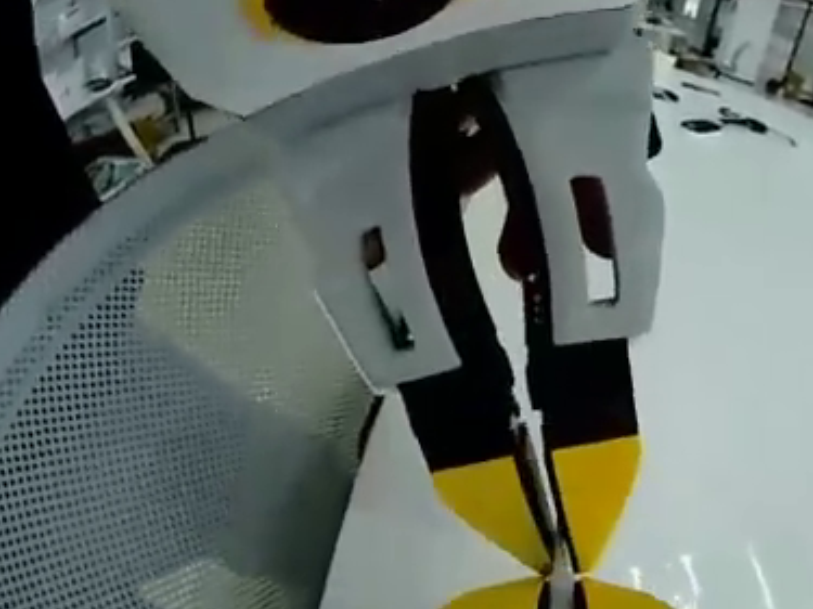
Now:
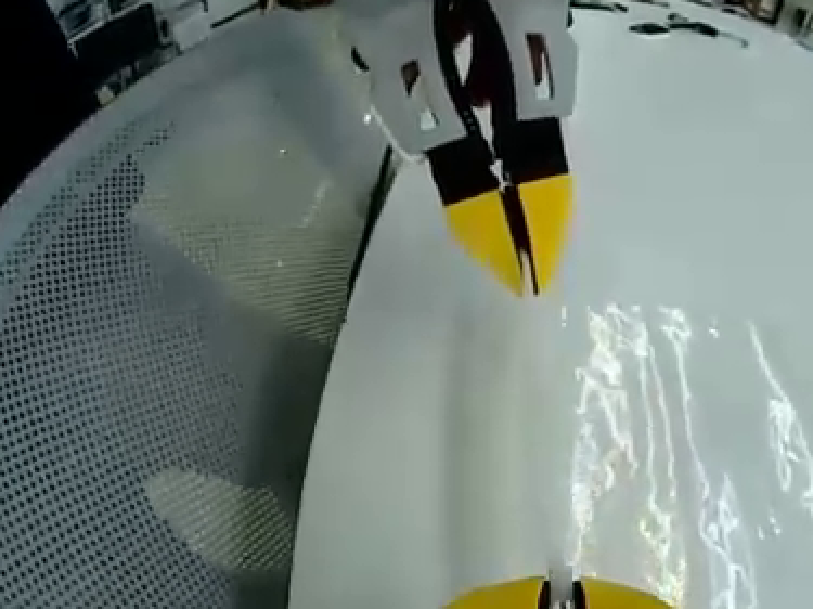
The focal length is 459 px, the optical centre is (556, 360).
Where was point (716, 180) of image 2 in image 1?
[764, 334]
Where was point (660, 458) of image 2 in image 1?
out of view
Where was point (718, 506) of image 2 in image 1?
out of view
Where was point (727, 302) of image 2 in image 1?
[762, 501]
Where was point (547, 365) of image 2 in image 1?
hidden
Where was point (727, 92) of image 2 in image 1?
[777, 208]
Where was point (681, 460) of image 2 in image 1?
out of view
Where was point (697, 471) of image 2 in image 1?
out of view
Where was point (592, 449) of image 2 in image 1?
out of view
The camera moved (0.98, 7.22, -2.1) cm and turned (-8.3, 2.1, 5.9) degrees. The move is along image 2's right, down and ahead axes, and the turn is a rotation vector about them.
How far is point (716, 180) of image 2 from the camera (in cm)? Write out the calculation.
Same point in image 1: (764, 334)
Lens distortion: too large to triangulate
Depth ≈ 37.1 cm
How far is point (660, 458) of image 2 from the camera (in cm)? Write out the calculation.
Same point in image 1: out of view, so can't triangulate
Depth ≈ 20.9 cm
